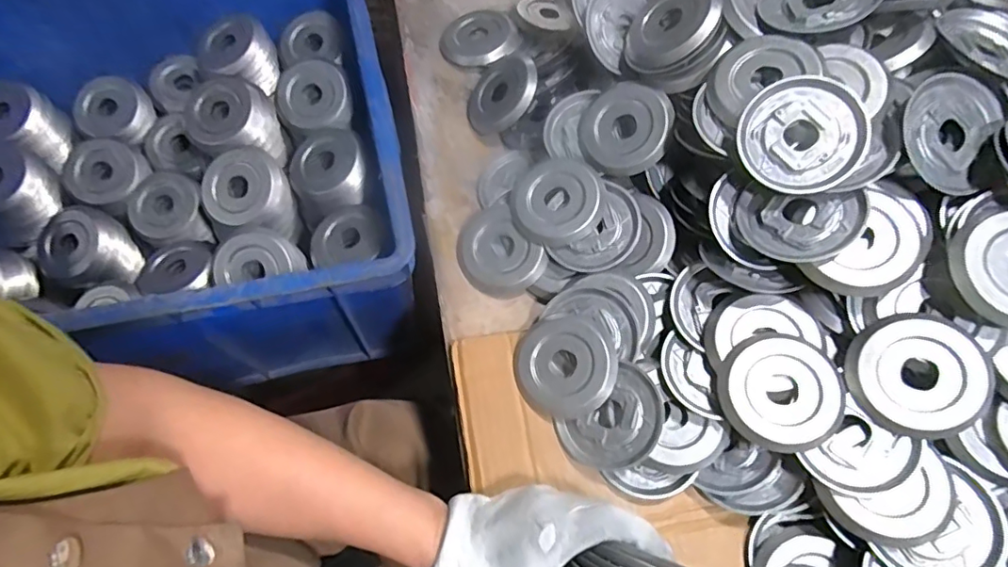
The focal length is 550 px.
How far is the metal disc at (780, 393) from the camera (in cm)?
40.2
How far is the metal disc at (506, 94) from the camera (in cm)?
55.8
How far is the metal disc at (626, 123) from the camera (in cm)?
49.7
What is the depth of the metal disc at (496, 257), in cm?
50.3
